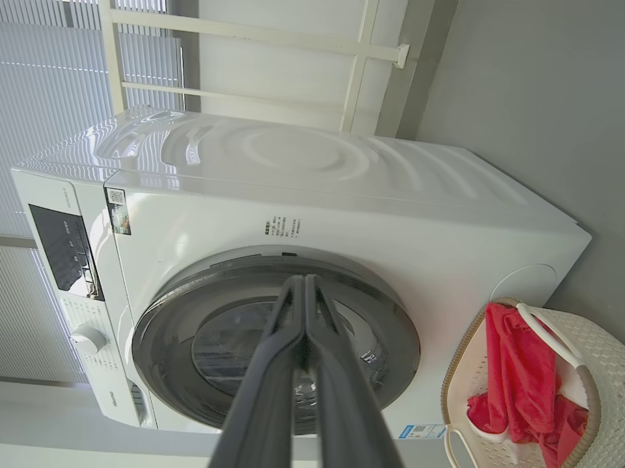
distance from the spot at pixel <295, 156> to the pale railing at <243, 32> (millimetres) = 698
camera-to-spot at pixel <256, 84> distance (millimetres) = 1118
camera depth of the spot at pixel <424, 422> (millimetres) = 707
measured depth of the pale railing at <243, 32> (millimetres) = 994
